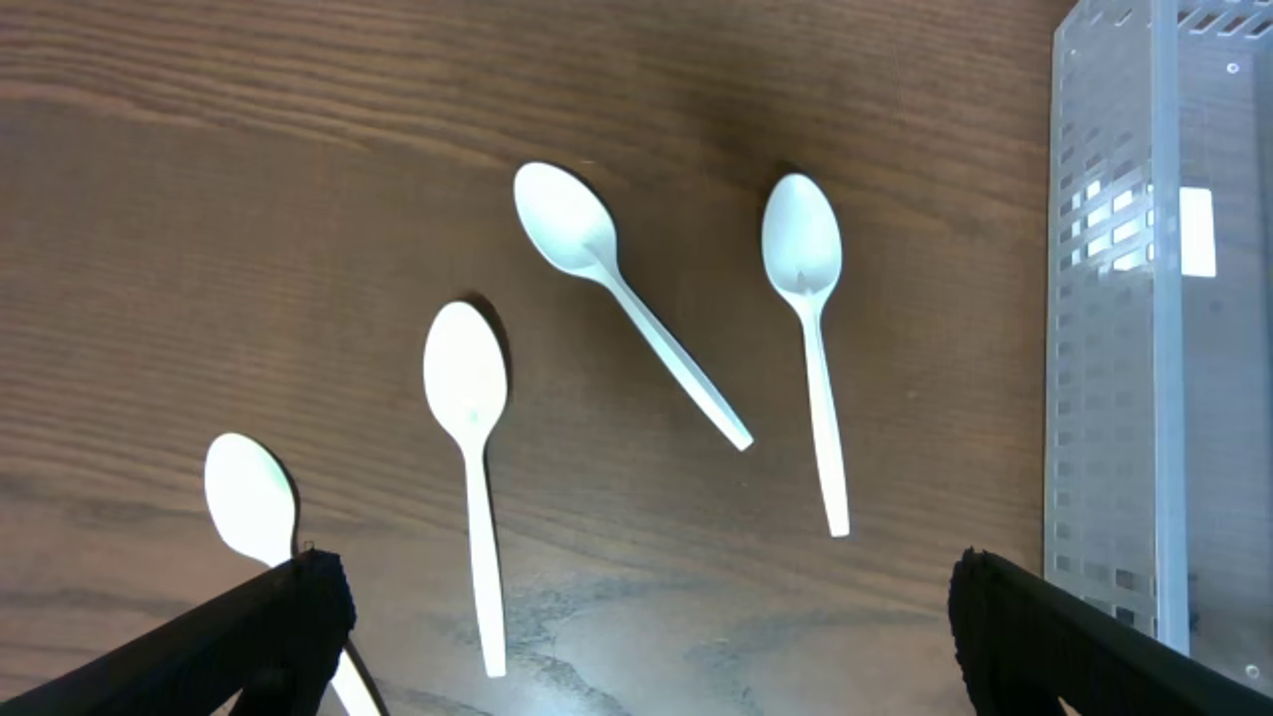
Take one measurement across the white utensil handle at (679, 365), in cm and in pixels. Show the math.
True span ≈ 10.3 cm
Edges: (606, 278), (747, 445)
Apparent span = √((747 - 606)² + (445 - 278)²) = 219 px
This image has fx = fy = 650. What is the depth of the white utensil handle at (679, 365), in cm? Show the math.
Distance from the camera = focal length × true span / apparent span = 650 × 10.3 / 219 = 30.6 cm
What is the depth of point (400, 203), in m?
0.325
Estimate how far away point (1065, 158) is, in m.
0.307
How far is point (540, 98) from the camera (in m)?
0.333
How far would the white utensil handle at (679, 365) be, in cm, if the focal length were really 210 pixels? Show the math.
Distance from the camera = focal length × true span / apparent span = 210 × 10.3 / 219 = 9.9 cm
